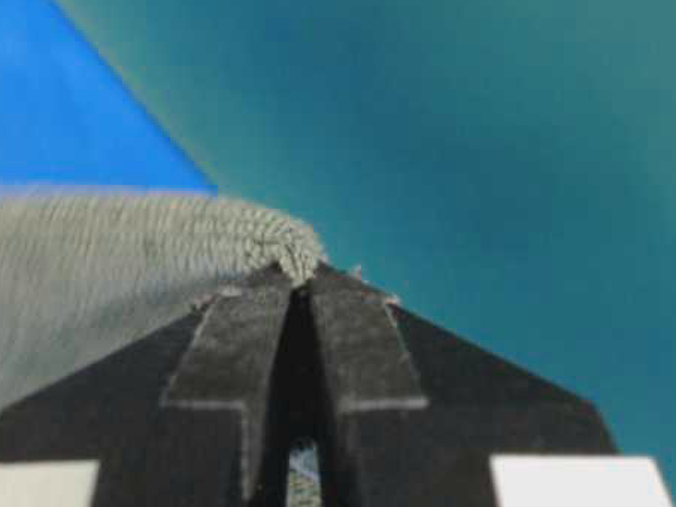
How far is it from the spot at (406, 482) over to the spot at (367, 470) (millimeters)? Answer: 4 millimeters
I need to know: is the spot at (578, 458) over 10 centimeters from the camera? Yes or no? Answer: no
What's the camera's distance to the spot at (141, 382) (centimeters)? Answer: 9.6 centimeters
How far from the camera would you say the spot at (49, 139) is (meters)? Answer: 0.494 meters
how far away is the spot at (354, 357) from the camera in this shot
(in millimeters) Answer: 105 millimeters
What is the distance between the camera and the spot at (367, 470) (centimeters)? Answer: 8.1 centimeters
